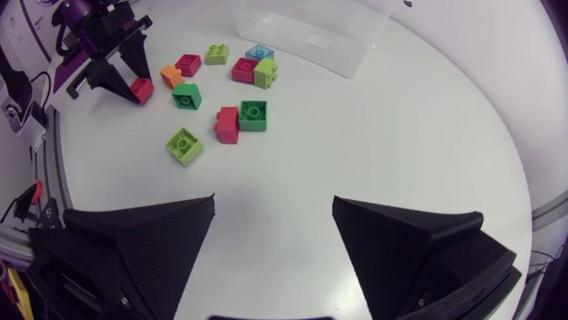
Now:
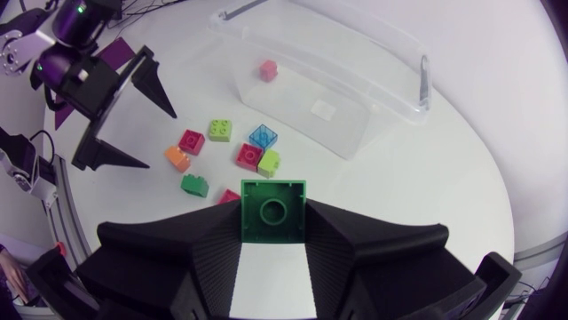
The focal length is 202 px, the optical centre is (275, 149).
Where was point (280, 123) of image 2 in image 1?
[277, 49]
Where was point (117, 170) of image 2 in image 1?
[110, 103]
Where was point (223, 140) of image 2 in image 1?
[219, 63]
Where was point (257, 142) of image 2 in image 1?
[254, 56]
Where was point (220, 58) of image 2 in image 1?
[219, 12]
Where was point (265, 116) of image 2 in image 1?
[262, 45]
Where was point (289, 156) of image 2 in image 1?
[287, 73]
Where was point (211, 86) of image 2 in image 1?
[210, 30]
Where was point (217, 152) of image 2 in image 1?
[213, 72]
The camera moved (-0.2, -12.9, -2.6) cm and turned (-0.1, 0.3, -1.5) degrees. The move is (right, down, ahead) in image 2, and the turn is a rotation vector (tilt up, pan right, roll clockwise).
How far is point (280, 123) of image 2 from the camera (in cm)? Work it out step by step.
In image 1: (277, 49)
Lens distortion: too large to triangulate
Depth ≈ 35.0 cm
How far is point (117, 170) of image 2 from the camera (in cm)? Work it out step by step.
In image 1: (110, 103)
Lens distortion: too large to triangulate
Depth ≈ 28.8 cm
